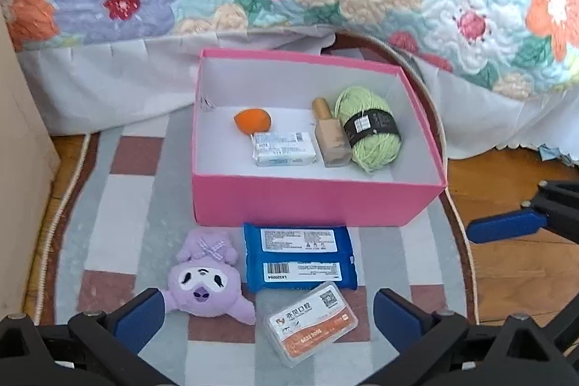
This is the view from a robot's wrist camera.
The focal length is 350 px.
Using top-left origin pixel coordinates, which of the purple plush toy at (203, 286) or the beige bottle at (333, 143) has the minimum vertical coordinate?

the beige bottle

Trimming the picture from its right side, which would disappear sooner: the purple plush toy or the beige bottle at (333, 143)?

the beige bottle

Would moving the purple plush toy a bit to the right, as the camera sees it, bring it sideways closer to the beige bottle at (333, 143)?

yes

